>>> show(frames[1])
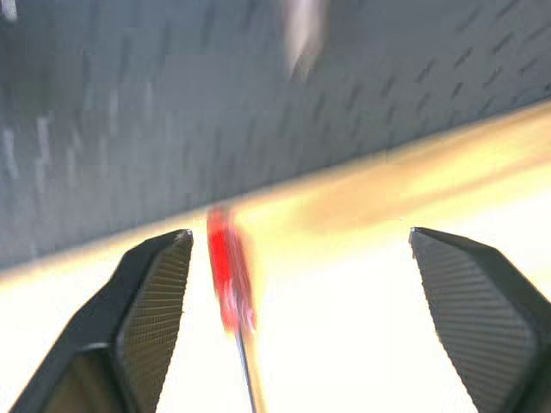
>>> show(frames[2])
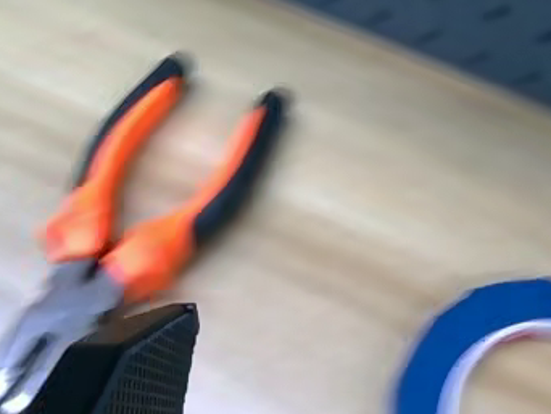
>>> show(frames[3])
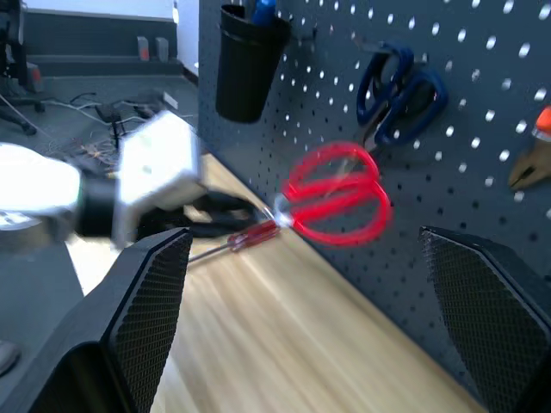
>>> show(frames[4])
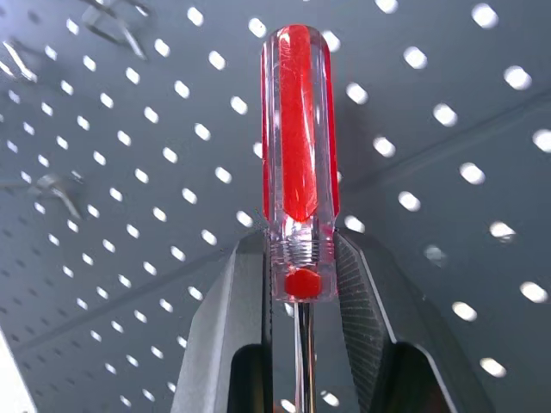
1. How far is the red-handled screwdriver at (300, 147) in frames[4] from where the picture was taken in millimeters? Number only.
96
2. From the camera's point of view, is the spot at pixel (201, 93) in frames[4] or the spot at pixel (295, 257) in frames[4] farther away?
spot at pixel (201, 93) in frames[4]
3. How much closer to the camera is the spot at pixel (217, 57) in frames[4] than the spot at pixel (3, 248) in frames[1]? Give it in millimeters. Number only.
138
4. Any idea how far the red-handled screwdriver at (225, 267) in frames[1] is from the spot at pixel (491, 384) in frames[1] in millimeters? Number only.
173
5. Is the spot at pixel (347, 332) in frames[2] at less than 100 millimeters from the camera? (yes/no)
No.
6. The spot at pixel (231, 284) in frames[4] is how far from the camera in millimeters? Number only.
70
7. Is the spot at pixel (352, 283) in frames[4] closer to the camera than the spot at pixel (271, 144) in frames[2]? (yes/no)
Yes.
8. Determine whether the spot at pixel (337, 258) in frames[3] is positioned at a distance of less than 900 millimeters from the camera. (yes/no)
Yes.
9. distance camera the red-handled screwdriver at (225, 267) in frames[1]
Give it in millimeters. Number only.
224
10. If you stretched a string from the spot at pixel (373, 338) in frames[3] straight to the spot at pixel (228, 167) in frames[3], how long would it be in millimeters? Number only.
387
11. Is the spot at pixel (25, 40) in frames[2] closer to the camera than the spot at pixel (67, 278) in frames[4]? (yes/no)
No.
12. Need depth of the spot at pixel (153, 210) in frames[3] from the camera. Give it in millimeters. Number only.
230
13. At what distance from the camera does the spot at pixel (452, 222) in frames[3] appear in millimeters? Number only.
294
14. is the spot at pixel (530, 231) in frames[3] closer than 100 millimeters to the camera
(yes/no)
No.
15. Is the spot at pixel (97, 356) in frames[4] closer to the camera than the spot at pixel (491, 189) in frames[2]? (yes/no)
Yes.
